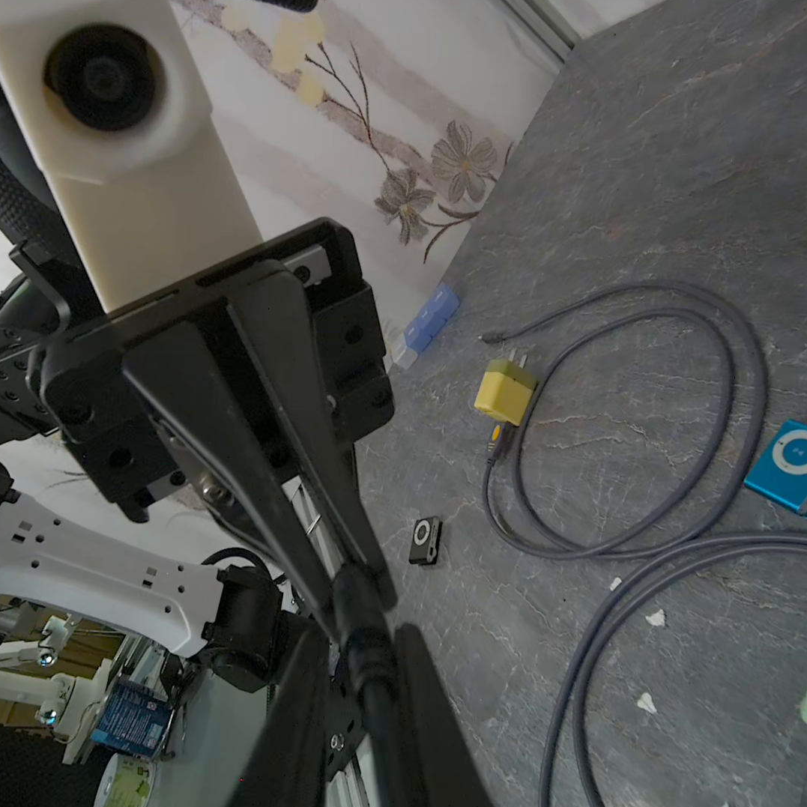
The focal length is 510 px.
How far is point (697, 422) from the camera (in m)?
0.317
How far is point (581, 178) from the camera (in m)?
0.539
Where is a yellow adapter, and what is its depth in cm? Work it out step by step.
Position in the image: (507, 384)
Endpoints: (492, 417), (520, 359)
Apparent size = sqrt((520 - 492)**2 + (417 - 359)**2) = 64 px
Physical size ~ 5.5 cm
Distance from the camera = focal length * physical size / apparent size = 510 * 5.5 / 64 = 43.8 cm
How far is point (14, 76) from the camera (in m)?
0.090
